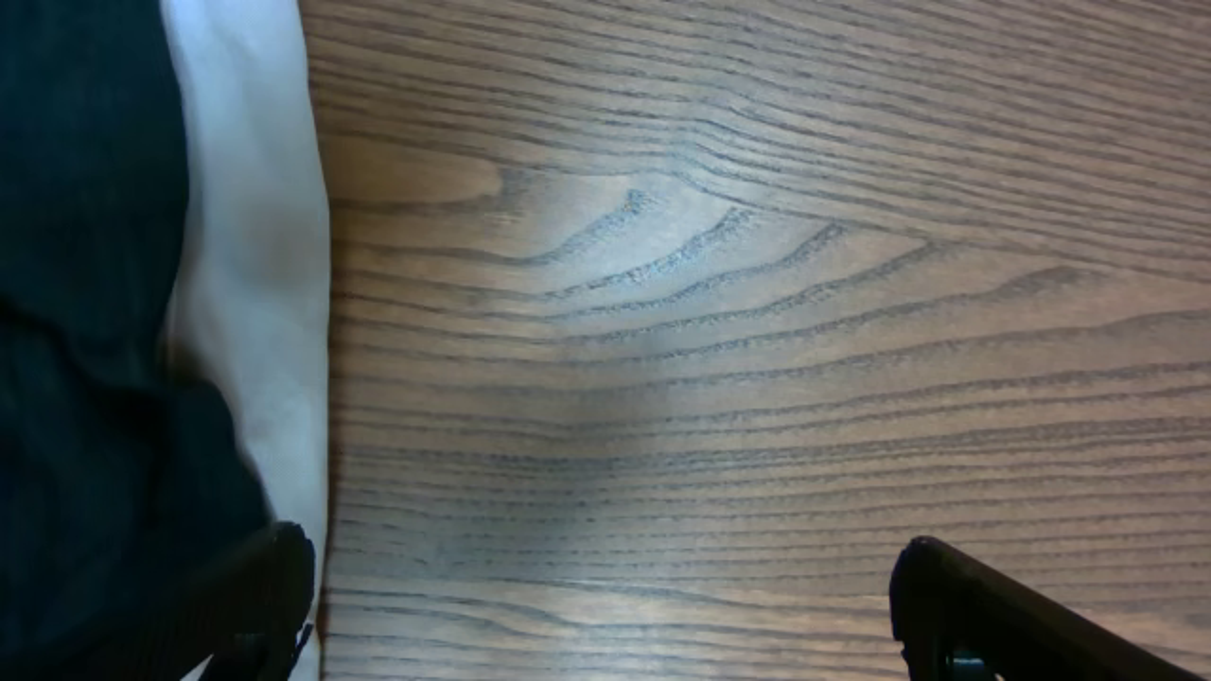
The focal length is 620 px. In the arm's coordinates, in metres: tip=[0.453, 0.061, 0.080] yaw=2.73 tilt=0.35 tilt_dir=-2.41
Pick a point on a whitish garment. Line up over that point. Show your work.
Whitish garment: at (250, 299)
Where the gripper would land: (560, 414)
Offset right in the image ~ -0.073 m
Offset up in the image ~ 0.036 m
Image right, in the arm's axes = (cos(yaw), sin(yaw)) = (cos(2.73), sin(2.73)) = (-0.916, 0.400)
Image up, in the arm's axes = (-sin(yaw), cos(yaw)) = (-0.400, -0.916)
Move = offset right * image right + offset up * image up = -0.073 * (-0.916, 0.400) + 0.036 * (-0.400, -0.916) = (0.052, -0.062) m
Goal = tip + move = (0.453, 0.061) + (0.052, -0.062) = (0.505, -0.001) m
Length of the move = sqrt(0.052**2 + (-0.062)**2) = 0.081 m
Lined up to begin with (within 0.02 m)? 0.081 >= 0.02, so no
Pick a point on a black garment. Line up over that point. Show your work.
Black garment: at (133, 500)
Where the gripper would land: (560, 414)
Offset right in the image ~ -0.096 m
Offset up in the image ~ -0.008 m
Image right, in the arm's axes = (cos(yaw), sin(yaw)) = (cos(2.73), sin(2.73)) = (-0.916, 0.400)
Image up, in the arm's axes = (-sin(yaw), cos(yaw)) = (-0.400, -0.916)
Move = offset right * image right + offset up * image up = -0.096 * (-0.916, 0.400) + (-0.008) * (-0.400, -0.916) = (0.091, -0.031) m
Goal = tip + move = (0.453, 0.061) + (0.091, -0.031) = (0.544, 0.030) m
Length of the move = sqrt(0.091**2 + (-0.031)**2) = 0.096 m
Lined up to begin with (within 0.02 m)? 0.096 >= 0.02, so no
